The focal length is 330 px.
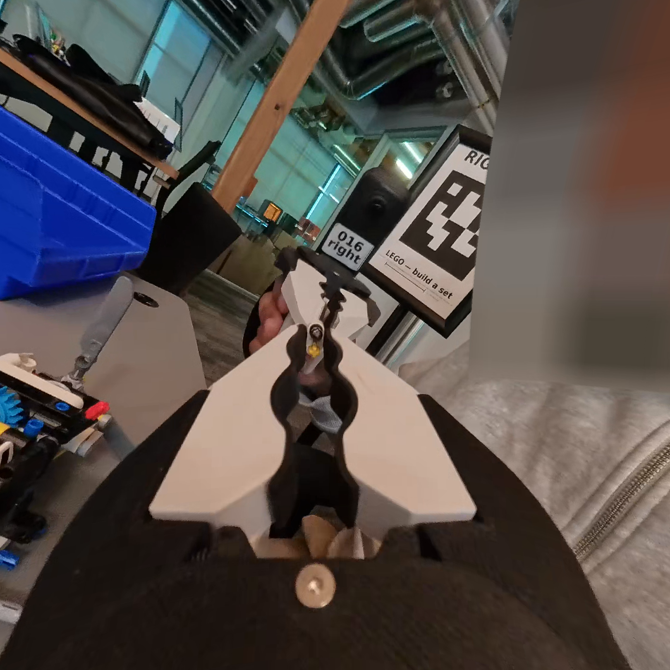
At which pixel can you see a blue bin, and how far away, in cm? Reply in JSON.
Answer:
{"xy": [18, 206], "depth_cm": 22.9}

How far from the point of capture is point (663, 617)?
0.160 m

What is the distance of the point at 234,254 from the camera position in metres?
4.315

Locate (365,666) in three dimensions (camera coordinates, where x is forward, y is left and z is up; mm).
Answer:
(40, -4, -42)

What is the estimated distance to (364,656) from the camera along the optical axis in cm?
4.0

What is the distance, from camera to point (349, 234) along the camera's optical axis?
0.298 m

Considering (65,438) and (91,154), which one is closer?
(65,438)

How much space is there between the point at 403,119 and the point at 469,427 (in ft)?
13.453

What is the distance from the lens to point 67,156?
1.296ft

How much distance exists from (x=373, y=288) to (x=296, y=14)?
263.8cm

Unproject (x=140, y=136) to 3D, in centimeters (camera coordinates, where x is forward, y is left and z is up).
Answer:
(122.3, 70.0, 70.7)

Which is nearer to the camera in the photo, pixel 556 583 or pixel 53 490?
pixel 556 583

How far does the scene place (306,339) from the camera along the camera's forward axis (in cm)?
12.7

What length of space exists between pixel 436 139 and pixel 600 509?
3.664 meters

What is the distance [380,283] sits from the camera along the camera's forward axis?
66.4 centimetres

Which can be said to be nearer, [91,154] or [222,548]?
[222,548]

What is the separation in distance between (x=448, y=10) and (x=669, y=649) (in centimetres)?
300.4

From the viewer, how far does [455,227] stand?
2.020 feet
